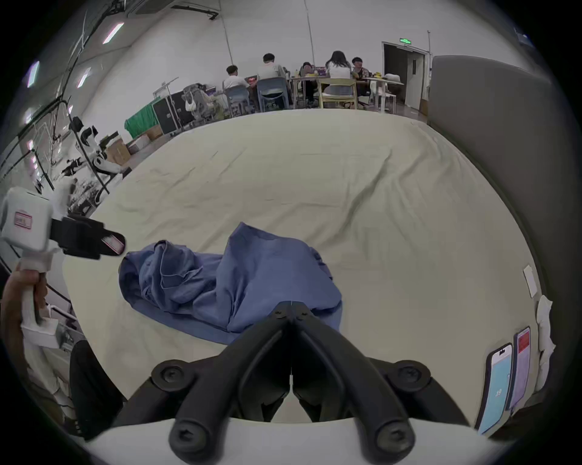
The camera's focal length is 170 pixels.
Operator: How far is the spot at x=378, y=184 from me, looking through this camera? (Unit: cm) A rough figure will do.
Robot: roughly 35 cm
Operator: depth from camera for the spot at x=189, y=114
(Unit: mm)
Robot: roughly 3928 mm
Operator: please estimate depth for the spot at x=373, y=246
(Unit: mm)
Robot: roughly 249 mm
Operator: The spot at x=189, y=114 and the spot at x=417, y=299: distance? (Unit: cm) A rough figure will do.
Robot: roughly 627 cm
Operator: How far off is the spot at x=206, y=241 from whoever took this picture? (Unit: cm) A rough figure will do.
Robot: roughly 30 cm
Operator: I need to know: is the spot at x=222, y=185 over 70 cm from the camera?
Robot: no
